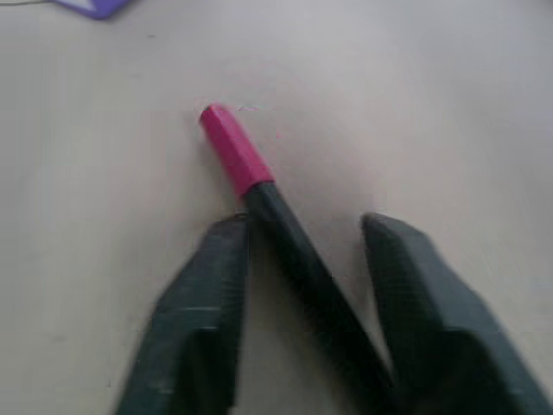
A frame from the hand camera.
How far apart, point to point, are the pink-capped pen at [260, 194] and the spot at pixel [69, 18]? approximately 0.112 m
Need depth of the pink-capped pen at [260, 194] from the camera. approximately 0.106 m
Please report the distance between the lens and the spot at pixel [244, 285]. approximately 0.091 m
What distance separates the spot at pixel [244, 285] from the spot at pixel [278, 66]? approximately 0.088 m
